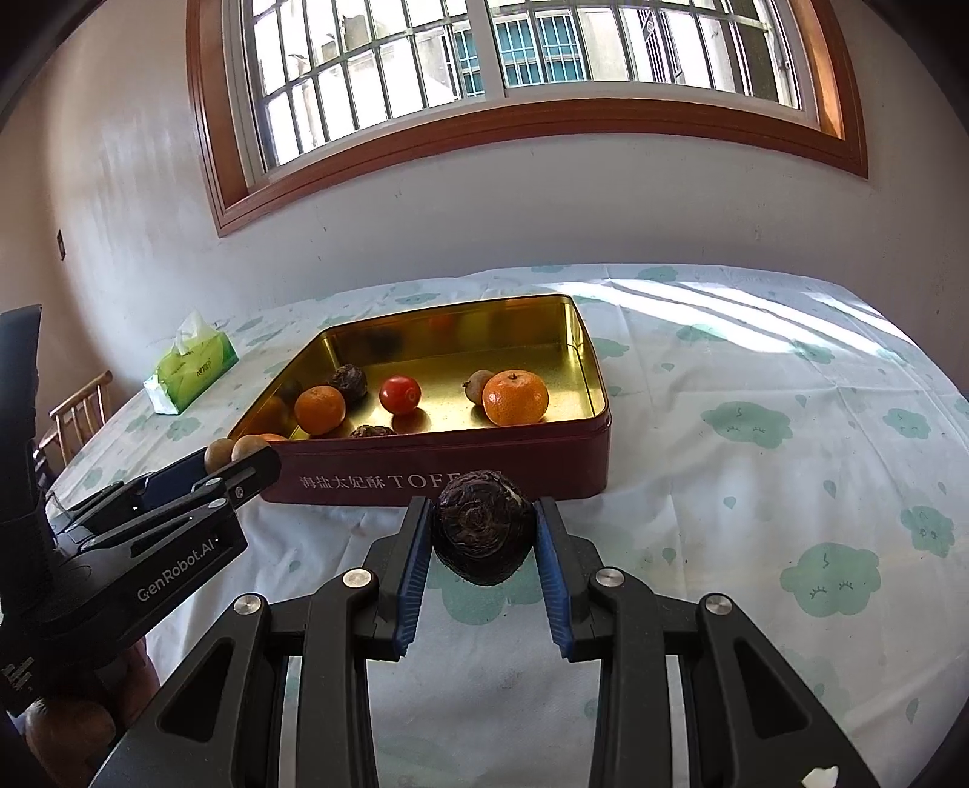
> Would the green tissue pack survive a crop that discards the left half of the image?
No.
> If a cloth is pulled across the picture starting from the right edge, which gets covered first: the small red tomato at <398, 392> or the green tissue pack?
The small red tomato.
> A time-of-flight sensor at the camera times light round trips. Which gives the shorter round trip: the green tissue pack or the small red tomato at <398, 392>?
The small red tomato.
